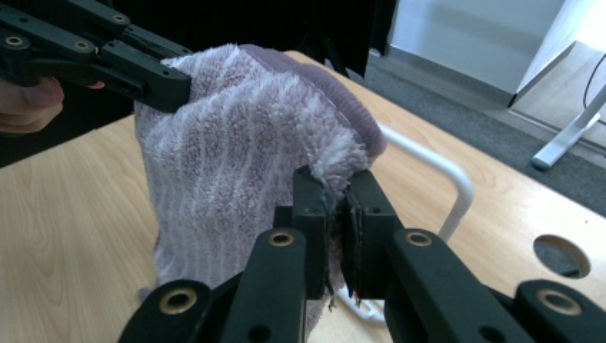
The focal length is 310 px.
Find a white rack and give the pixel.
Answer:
(435, 163)

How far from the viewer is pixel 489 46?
1435 millimetres

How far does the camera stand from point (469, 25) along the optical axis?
1.446 metres

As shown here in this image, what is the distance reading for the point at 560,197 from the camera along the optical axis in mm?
371

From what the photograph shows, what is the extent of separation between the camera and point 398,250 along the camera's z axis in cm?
6.9

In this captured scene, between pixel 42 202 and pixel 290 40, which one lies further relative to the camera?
pixel 290 40

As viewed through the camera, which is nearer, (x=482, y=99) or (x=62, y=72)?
(x=62, y=72)

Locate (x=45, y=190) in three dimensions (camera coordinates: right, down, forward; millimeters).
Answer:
(-336, 24, 403)

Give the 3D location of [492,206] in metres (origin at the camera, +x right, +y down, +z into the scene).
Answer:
(0.226, 0.040, 0.365)

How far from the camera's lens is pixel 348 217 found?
0.088 m

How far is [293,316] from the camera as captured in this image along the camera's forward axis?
2.00 inches

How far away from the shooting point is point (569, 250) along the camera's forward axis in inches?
12.81

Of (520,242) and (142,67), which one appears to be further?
(520,242)

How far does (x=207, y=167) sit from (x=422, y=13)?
1.781 m

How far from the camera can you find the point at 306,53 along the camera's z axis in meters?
1.579

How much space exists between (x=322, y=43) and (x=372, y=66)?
44.8 cm

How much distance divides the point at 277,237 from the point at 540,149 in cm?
162.3

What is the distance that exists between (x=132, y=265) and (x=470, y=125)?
1.508 metres
